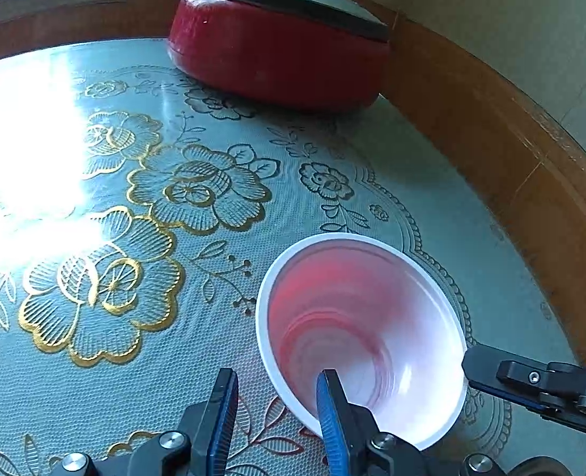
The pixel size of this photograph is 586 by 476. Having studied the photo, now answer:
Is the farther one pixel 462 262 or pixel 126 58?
pixel 126 58

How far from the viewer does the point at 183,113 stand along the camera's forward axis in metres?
0.328

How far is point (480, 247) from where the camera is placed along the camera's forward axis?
348 mm

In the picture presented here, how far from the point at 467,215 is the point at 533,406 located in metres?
0.326

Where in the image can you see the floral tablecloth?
(118, 240)

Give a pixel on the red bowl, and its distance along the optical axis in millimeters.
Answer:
[362,341], 194 millimeters

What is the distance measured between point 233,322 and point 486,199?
1170mm

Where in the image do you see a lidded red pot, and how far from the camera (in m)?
[283, 44], 0.330 m

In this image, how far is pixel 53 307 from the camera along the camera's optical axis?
151 mm

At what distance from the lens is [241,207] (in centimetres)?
25.3

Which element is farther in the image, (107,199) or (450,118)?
(450,118)

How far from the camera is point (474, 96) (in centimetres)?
103.2

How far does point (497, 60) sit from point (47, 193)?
4.423 feet

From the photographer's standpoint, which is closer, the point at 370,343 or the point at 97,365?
the point at 97,365

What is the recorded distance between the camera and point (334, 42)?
1.111ft

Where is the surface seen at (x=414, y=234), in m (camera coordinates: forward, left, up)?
(0.310, -0.120, 0.007)

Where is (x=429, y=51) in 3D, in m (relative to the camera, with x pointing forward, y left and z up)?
(1.159, -0.586, 0.830)

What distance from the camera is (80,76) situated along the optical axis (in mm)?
344

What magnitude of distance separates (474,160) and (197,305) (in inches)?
47.93

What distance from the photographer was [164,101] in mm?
337
